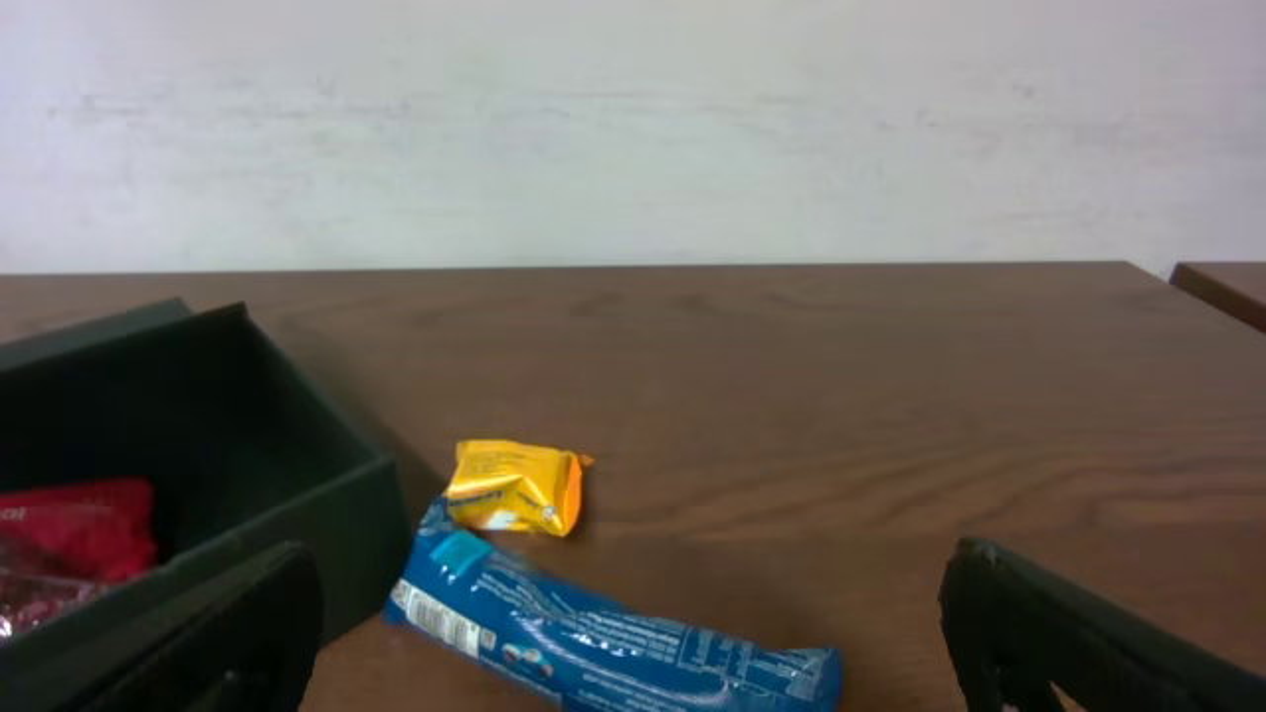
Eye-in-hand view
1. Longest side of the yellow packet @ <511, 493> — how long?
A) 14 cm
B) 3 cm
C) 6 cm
C) 6 cm
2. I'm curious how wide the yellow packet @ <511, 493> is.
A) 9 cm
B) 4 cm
B) 4 cm
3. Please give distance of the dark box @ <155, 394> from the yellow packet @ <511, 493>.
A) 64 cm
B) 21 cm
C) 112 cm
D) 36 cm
B) 21 cm
